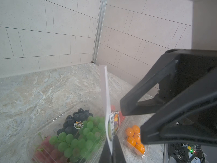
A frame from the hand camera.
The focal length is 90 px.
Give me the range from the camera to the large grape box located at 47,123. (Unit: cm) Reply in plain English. The large grape box located at 47,123 sits about 30.2 cm away.
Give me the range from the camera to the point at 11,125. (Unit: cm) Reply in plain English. The point at 11,125 sits about 27.3 cm away.
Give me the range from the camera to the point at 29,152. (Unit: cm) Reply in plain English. The point at 29,152 sits about 23.2 cm away.
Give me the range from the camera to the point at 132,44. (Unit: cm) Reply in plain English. The point at 132,44 sits about 66.8 cm away.
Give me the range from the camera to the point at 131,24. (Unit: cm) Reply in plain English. The point at 131,24 sits about 63.7 cm away.
